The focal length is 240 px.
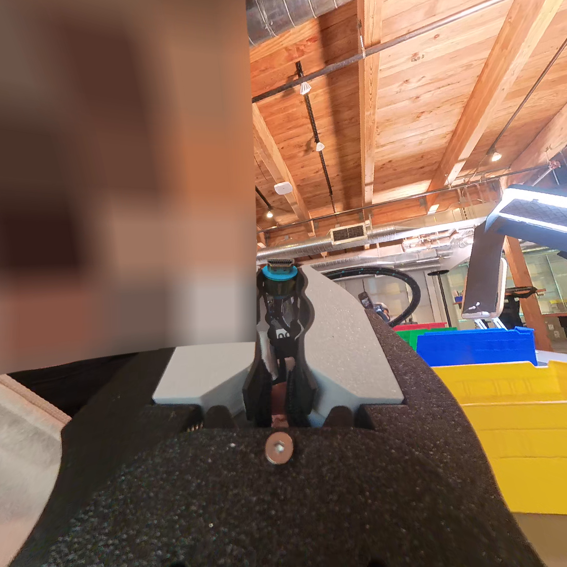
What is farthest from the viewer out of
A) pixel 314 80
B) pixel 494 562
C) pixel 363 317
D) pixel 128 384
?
pixel 314 80

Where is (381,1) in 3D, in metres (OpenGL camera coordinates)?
(0.680, 1.951, -1.647)

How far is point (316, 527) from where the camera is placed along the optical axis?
40mm

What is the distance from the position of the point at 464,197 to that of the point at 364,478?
6036mm

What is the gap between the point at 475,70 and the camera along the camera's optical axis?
8.307ft

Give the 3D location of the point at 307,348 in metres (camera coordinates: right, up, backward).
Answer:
(0.008, -0.021, -0.078)

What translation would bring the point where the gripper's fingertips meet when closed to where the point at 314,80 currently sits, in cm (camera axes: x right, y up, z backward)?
(32.4, 213.4, -236.1)

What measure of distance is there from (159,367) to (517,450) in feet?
1.103

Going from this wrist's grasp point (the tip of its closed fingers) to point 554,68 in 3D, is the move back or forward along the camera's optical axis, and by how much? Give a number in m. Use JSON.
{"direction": "forward", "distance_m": 2.448}

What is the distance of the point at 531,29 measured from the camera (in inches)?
74.26

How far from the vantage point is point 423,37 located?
86.42 inches

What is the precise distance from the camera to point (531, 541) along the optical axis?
20.1 centimetres

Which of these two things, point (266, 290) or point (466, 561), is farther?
point (266, 290)

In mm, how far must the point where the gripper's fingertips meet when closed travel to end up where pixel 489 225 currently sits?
1033

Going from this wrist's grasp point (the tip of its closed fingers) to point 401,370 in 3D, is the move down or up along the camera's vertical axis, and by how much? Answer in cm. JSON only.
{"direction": "down", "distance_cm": 3.4}

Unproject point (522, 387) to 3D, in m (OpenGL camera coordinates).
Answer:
(0.399, -0.173, -0.397)

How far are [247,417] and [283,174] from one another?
3714 millimetres

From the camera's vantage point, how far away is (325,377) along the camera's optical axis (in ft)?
0.225

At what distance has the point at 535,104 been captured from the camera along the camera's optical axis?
3.011 m

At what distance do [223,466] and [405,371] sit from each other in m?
0.055

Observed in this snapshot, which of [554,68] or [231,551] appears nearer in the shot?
[231,551]

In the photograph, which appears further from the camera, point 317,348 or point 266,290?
point 266,290

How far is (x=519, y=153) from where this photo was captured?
12.836 ft

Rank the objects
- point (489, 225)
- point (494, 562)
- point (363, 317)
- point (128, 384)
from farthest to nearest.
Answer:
point (489, 225) → point (363, 317) → point (128, 384) → point (494, 562)

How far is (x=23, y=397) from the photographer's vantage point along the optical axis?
11.2 centimetres

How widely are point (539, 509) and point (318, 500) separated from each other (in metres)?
0.346

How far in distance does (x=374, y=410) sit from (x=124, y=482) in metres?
0.056
